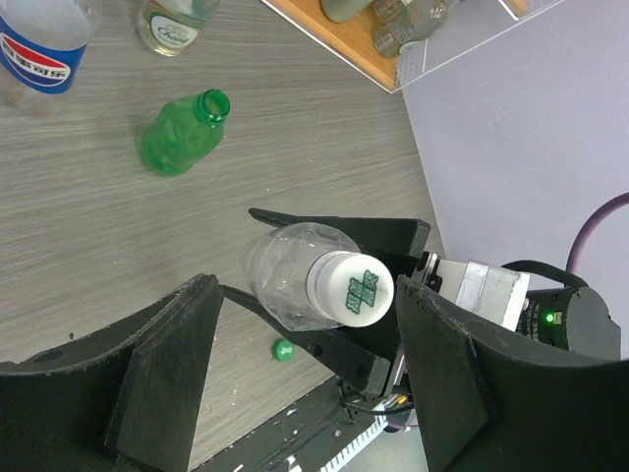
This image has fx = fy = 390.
Operator: Would a gripper moving from the green bottle at (178, 143) to the cola-label bottle at (44, 49) need to go leftward in the frame?
Robot: yes
Operator: Suppose the planner mirrors the frame horizontally. Which side, right or left, holds the green bottle at (178, 143)?
Robot: right
Operator: If this image loads line by line from the bottom up, which of the cola-label bottle at (44, 49) or the green bottle at (178, 143) appears on screen first?
Robot: the green bottle
Operator: Tap the white cap at (354, 289) on its right side, camera view. Does the white cap at (354, 289) end up farther or closer, relative to the cola-label bottle at (44, 49)?
Robot: closer
Operator: Moving at the same steady speed straight from the camera, which could the gripper reach first, the white cap at (354, 289) or the green bottle at (178, 143)?
Robot: the white cap
Operator: If you crop this photo from the top edge downward, is the green bottle at (178, 143) the last of the two to be cut away, compared with the white cap at (354, 289)?
Robot: no
